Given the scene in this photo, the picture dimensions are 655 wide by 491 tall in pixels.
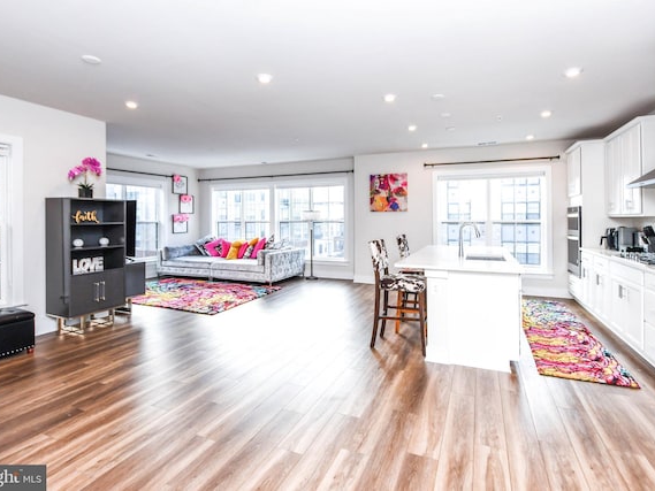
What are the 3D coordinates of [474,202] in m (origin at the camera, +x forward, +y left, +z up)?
(6.64, -2.65, 0.77)

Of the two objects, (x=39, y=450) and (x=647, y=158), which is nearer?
(x=39, y=450)

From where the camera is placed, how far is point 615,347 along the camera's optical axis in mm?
3627

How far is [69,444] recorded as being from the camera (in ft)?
7.00

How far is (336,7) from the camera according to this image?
2259 millimetres

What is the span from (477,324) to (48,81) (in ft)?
14.6

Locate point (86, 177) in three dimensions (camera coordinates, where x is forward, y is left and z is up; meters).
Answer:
(4.71, 3.00, 0.85)

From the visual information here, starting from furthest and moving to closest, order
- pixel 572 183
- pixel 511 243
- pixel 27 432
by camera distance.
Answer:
pixel 511 243 > pixel 572 183 > pixel 27 432

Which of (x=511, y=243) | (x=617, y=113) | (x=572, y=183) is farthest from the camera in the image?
(x=511, y=243)

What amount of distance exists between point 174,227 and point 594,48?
815 cm

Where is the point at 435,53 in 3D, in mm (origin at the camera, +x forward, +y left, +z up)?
(2883, -845, 1498)

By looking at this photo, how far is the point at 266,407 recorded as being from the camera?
2.55 m

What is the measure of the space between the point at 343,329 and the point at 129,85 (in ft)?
11.0

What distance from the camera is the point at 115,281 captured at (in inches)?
185

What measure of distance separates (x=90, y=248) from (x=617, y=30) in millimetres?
5325

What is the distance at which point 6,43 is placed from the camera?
275cm

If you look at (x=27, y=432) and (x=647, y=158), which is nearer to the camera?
(x=27, y=432)

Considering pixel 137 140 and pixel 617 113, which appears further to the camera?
pixel 137 140

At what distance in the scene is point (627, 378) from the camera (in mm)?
2889

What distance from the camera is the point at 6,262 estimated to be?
405 centimetres

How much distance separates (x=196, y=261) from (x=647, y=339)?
7.27m

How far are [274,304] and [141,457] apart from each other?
370 centimetres

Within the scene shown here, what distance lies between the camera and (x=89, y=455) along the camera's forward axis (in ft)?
6.66
